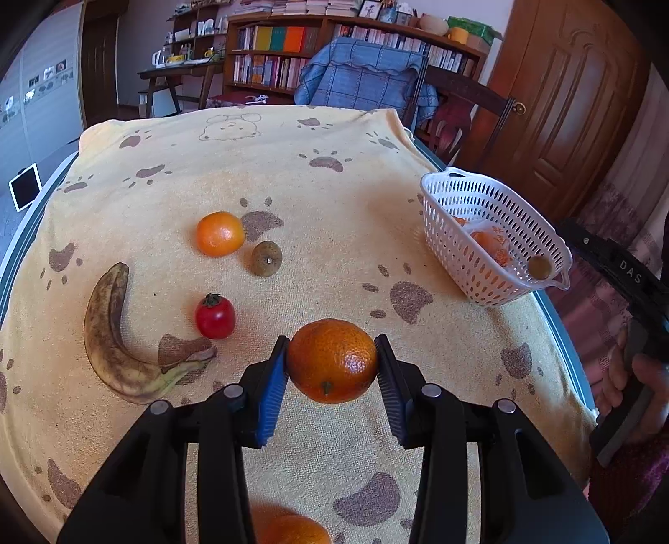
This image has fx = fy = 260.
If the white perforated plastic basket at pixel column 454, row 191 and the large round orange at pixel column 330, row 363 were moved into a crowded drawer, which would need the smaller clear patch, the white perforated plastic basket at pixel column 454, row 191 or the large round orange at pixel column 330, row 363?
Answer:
The large round orange
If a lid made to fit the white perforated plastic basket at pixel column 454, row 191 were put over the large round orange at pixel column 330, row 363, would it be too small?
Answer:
No
